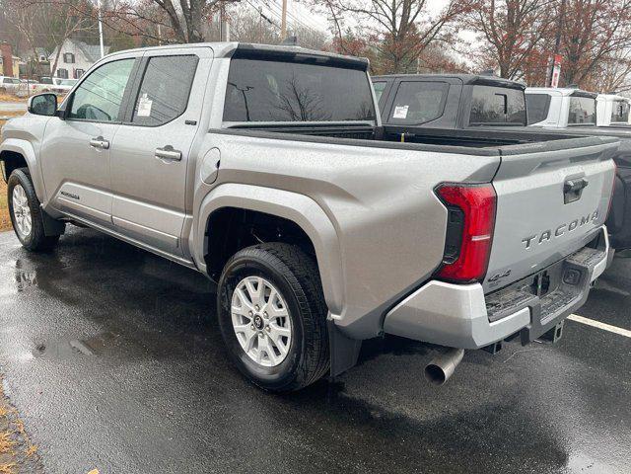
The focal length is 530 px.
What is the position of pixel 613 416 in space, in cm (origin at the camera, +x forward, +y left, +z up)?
(300, -168, -101)

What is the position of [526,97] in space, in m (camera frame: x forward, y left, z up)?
(9.35, -3.71, 2.45)

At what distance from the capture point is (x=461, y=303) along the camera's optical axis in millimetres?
2232

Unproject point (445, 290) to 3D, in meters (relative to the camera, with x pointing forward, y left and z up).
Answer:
(2.27, -0.55, -0.23)

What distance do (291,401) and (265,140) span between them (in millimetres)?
1479

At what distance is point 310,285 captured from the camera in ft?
9.27

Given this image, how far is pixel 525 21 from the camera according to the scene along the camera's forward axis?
15.4 metres

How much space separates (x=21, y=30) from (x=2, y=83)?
554cm

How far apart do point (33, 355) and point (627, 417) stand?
3632 mm

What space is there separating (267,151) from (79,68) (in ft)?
280

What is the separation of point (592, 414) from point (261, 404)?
187 cm

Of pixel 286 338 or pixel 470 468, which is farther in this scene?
pixel 286 338

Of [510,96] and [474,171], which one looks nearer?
[474,171]

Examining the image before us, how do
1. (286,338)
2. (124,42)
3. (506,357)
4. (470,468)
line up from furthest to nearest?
(124,42) → (506,357) → (286,338) → (470,468)

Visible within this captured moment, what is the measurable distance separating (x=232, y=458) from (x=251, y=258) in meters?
1.05

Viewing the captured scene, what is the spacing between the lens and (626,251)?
4.46m

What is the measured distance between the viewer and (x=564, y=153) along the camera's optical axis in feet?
8.41

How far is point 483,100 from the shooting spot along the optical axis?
6.20 m

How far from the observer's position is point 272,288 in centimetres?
297

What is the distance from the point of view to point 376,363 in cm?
351

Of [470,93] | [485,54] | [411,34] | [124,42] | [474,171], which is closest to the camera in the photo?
[474,171]

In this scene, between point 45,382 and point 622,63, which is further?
point 622,63

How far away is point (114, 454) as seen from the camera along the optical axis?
2543 millimetres
